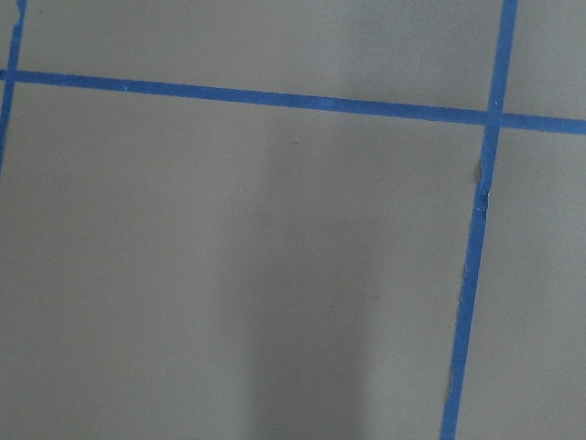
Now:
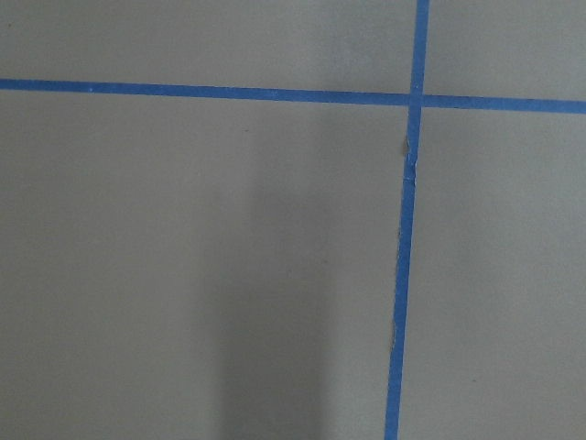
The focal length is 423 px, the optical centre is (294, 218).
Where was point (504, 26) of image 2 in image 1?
out of view
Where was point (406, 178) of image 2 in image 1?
[477, 209]
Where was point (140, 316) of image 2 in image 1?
[170, 340]
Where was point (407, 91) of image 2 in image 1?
[484, 108]
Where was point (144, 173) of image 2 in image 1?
[180, 185]
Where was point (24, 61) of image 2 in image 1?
[54, 53]
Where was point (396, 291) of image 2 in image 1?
[455, 337]
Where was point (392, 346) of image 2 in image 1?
[447, 396]
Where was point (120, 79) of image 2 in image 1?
[157, 78]
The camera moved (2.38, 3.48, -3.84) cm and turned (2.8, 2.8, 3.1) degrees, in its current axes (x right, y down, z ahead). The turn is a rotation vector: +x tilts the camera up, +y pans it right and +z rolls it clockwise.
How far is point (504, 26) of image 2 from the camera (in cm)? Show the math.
Same point in image 1: out of view, so can't triangulate
Depth ≈ 35.1 cm
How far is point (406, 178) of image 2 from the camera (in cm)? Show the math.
Same point in image 1: (477, 209)
Lens distortion: small
With the camera's turn undone = (477, 209) rotated by (-2.8, -2.8, -3.1) degrees = (453, 221)
Disparity in x = 453 − 406 = 47 px
Pixels from centre = 453 − 294 = 159 px
Depth = (focal length × move right − pixels from centre × move ahead) ÷ disparity = (423 × 2.38 − 159 × (-3.84)) ÷ 47 = (1006.74 − (-610.56)) ÷ 47 = 1617.3 ÷ 47 = 34.4 cm
